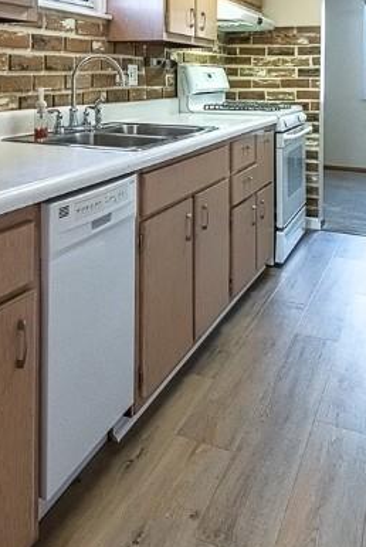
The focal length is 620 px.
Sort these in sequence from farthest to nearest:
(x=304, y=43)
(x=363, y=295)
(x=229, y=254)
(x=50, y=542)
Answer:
(x=304, y=43), (x=363, y=295), (x=229, y=254), (x=50, y=542)

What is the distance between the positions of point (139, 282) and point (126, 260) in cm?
15

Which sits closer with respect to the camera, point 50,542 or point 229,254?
point 50,542

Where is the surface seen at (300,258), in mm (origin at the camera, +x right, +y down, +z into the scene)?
(777, -108, 4143)

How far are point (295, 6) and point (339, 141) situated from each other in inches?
134

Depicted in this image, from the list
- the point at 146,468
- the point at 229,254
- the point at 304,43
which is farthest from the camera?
the point at 304,43

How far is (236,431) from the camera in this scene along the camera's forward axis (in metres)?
2.17

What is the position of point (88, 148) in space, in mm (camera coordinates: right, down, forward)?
(-311, -416, 2005)

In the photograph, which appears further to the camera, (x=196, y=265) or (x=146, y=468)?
(x=196, y=265)

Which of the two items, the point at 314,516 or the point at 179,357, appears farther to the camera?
the point at 179,357

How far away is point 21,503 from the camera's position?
1.45 m

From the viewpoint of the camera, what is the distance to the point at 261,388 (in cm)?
245

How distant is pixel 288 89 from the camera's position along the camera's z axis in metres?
4.61

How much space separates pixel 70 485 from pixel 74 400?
0.36 m

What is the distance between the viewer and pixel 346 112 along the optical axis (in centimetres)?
750

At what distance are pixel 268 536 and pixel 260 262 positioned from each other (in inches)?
79.9

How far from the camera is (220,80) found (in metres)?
4.25

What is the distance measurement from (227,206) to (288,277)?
41.2 inches

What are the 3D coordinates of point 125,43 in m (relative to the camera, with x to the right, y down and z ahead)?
(-0.29, -1.15, 2.99)

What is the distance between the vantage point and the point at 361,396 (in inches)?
95.3

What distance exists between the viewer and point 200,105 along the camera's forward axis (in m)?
3.95

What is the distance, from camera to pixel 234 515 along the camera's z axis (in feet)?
5.83

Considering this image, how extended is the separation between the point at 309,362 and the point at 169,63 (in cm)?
202
